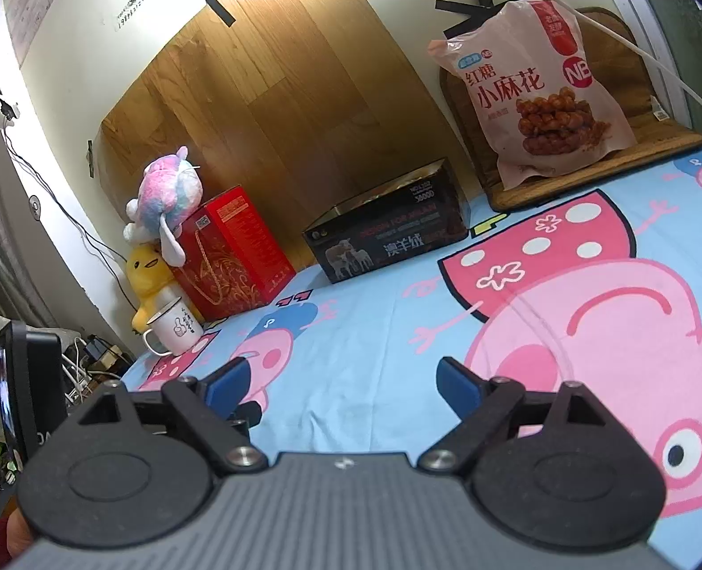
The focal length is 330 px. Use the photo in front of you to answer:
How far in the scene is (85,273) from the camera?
0.632 m

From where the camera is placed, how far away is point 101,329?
66.5 cm

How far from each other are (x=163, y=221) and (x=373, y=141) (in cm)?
35.1

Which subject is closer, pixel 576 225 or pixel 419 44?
pixel 576 225

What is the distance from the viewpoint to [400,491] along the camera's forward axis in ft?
0.162

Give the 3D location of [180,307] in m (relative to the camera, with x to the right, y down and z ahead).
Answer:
(-0.299, 0.040, 0.527)

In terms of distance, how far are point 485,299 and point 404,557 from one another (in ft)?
0.843

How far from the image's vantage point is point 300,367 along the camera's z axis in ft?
1.102

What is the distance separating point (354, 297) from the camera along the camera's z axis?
39.1 cm

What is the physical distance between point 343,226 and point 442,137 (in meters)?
0.197

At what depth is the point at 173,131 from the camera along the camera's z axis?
498 millimetres

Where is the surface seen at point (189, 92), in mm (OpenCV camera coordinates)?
(-280, -336, 455)

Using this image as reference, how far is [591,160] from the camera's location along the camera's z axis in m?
0.305

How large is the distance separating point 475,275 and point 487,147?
8.33 inches

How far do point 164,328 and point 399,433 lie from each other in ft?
1.508

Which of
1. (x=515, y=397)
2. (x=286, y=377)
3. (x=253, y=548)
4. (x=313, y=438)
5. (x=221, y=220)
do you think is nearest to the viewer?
(x=253, y=548)

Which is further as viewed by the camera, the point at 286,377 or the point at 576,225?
the point at 286,377

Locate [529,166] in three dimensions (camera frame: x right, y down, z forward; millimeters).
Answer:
(231, -153, 364)

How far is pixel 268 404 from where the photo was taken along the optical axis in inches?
12.29

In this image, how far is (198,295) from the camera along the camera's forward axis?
1.850 ft

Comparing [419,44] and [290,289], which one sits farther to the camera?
[290,289]

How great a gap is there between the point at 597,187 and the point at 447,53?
0.245 m

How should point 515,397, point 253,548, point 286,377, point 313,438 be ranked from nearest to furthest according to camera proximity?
point 253,548, point 515,397, point 313,438, point 286,377
